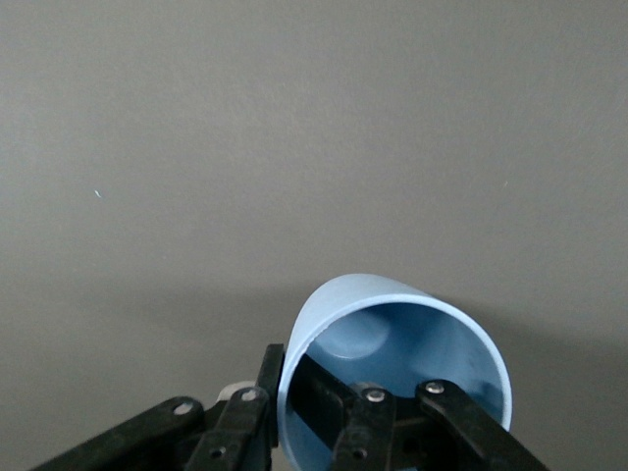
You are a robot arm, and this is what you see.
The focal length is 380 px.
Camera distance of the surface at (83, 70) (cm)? 34.5 centimeters
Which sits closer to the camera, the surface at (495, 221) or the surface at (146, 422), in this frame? The surface at (146, 422)
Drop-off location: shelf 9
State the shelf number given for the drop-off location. The drop-off location is shelf 9.
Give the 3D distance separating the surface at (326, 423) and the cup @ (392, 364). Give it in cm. 12.1 centimeters
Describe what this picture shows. A black robotic gripper is holding a light blue cup by its rim against a plain grey surface.
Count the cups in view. One cup.
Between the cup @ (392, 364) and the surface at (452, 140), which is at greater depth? The surface at (452, 140)
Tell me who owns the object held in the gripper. Can't tell from the photo.
